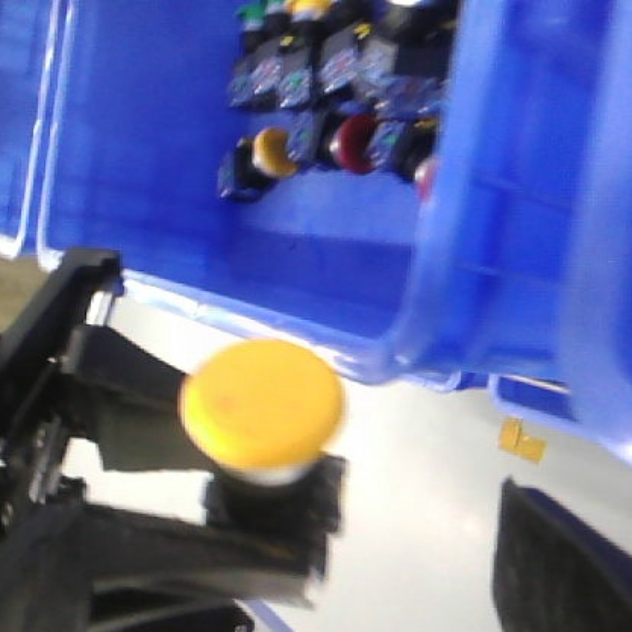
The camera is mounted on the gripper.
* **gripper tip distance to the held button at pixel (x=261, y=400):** 58 mm.
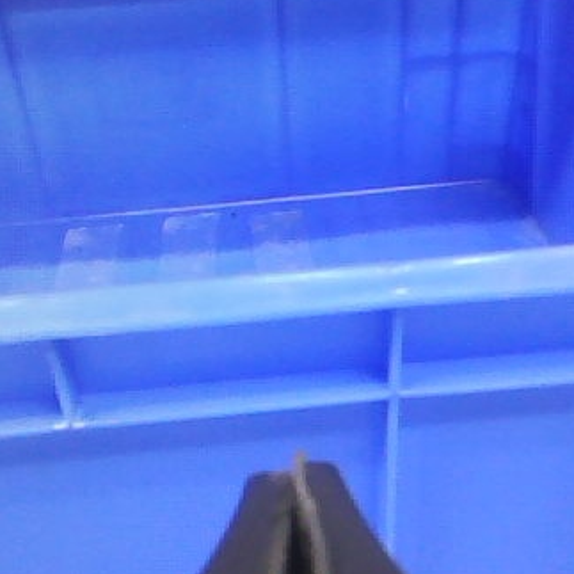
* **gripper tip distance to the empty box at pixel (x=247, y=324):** 57 mm.
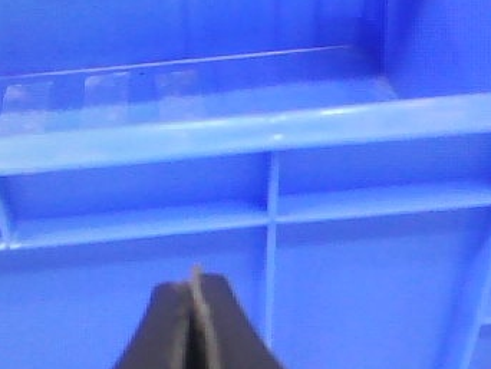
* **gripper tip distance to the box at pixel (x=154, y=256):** 67 mm.
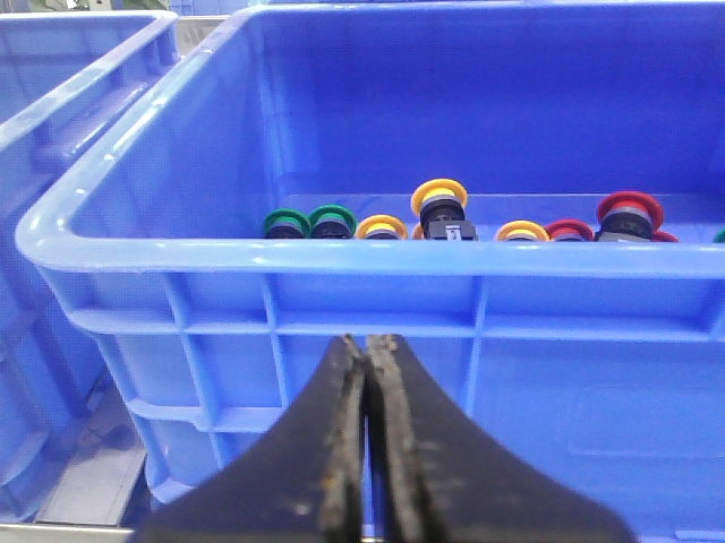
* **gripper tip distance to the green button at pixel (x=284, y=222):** 298 mm.
